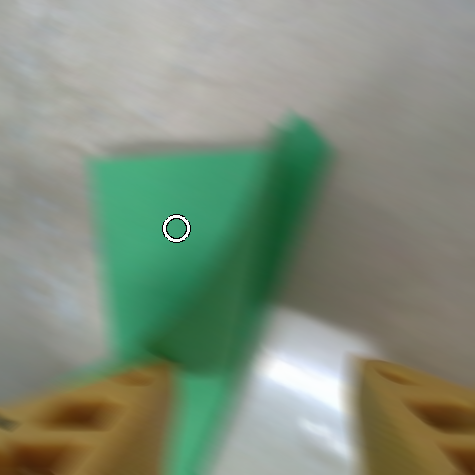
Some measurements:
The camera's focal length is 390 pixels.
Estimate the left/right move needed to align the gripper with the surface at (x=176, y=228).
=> My estimate is 2.9 centimeters to the left.
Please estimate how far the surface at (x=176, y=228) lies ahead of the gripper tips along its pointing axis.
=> Something like 4.5 centimeters.
